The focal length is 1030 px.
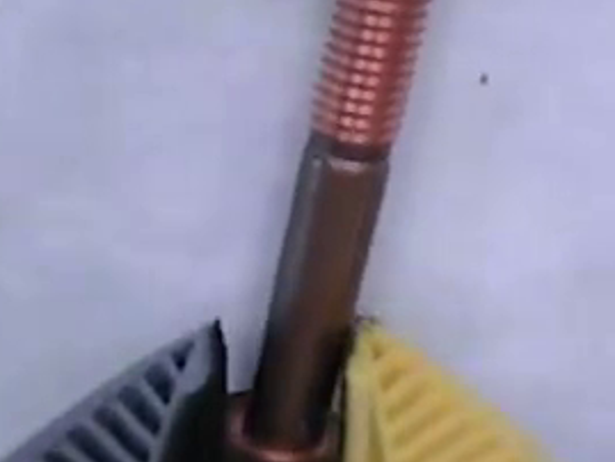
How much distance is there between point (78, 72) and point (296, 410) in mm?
49

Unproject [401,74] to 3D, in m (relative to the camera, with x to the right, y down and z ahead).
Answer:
(0.010, -0.017, 0.112)

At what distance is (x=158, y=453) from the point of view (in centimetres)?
10.6

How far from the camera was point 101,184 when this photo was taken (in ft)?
0.437

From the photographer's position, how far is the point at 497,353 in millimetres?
137

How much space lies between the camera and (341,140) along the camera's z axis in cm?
11.3

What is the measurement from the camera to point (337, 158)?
0.114 m

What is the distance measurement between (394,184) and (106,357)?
0.157ft

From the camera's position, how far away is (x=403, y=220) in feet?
0.429

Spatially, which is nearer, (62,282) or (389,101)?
(389,101)

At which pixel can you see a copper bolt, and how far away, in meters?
(341, 170), 0.114 meters

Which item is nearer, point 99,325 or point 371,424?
point 371,424

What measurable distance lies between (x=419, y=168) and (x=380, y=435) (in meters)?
0.036

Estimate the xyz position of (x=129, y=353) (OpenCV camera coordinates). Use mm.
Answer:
(-25, 17, 143)

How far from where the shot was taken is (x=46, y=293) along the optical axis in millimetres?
141

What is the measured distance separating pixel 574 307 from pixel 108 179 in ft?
0.204

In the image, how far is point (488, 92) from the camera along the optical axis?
123 mm
